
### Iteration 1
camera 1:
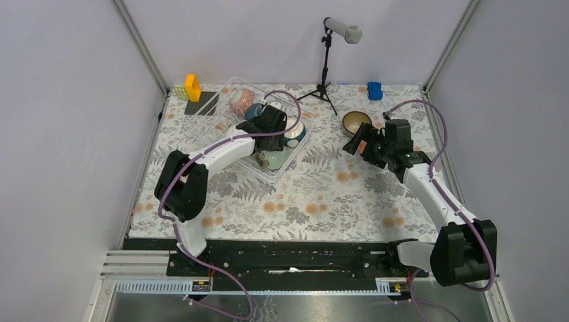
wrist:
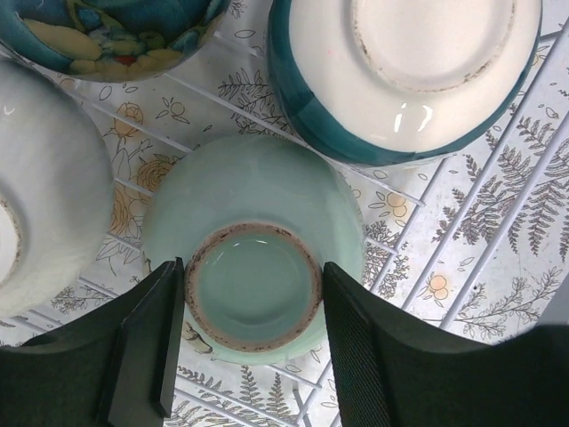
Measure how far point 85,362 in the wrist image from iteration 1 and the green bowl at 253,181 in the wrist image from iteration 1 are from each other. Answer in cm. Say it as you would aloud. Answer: eleven centimetres
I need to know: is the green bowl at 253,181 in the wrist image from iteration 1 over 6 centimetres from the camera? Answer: yes

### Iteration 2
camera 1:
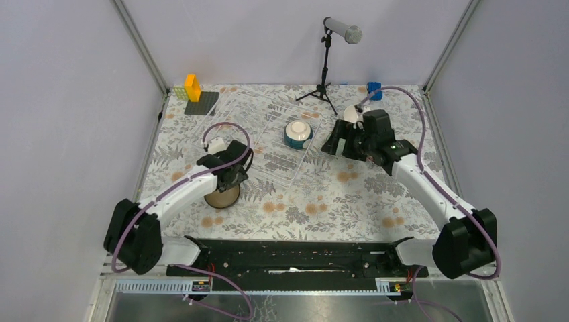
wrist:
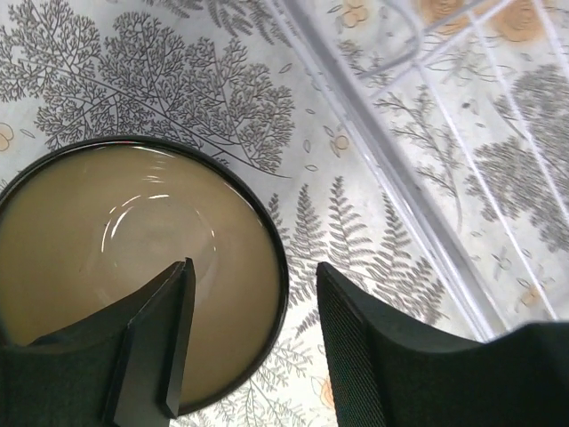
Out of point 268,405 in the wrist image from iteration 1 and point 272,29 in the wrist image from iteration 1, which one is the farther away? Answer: point 268,405 in the wrist image from iteration 1
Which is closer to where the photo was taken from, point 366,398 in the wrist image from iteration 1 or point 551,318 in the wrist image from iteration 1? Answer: point 366,398 in the wrist image from iteration 1
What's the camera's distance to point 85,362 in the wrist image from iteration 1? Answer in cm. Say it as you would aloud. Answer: six centimetres
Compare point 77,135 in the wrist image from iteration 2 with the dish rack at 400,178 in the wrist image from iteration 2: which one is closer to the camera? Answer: point 77,135 in the wrist image from iteration 2
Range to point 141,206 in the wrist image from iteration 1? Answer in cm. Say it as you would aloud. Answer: twenty-two centimetres
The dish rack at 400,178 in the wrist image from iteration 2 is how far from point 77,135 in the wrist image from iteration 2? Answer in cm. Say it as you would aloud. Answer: eighteen centimetres
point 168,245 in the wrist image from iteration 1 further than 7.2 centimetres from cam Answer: yes
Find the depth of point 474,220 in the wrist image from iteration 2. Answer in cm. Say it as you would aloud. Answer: twenty-four centimetres
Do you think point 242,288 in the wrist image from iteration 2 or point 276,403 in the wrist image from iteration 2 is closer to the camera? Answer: point 242,288 in the wrist image from iteration 2
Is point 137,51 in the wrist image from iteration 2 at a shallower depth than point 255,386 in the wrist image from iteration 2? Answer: yes
